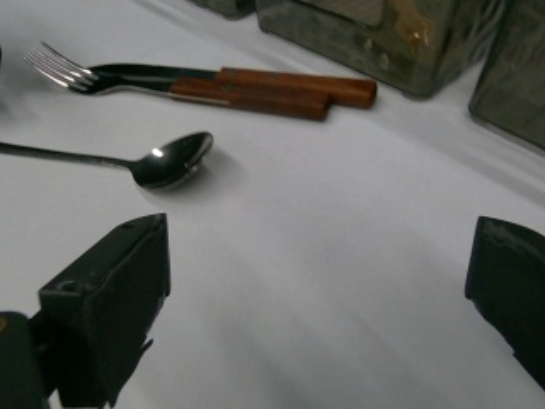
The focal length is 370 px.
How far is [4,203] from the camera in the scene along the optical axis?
187mm

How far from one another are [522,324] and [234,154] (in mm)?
147

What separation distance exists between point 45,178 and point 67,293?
167 mm

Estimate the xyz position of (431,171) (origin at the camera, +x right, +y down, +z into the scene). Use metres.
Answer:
(0.075, -0.016, 0.172)

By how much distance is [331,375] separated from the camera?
0.391ft

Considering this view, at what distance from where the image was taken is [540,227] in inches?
5.80

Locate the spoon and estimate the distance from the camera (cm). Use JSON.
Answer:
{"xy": [167, 161], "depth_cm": 17.8}

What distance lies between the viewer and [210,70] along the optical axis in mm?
238

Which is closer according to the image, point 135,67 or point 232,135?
point 232,135

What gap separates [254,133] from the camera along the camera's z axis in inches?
7.97

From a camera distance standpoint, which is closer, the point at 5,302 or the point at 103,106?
the point at 5,302

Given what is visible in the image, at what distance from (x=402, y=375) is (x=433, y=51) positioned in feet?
0.514

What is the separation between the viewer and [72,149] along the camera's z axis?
210 millimetres

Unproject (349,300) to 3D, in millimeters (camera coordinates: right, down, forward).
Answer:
(28, 35, 135)

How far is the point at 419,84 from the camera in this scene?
20.2 centimetres

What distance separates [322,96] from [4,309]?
0.580ft

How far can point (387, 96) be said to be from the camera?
0.699ft

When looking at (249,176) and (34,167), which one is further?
(34,167)
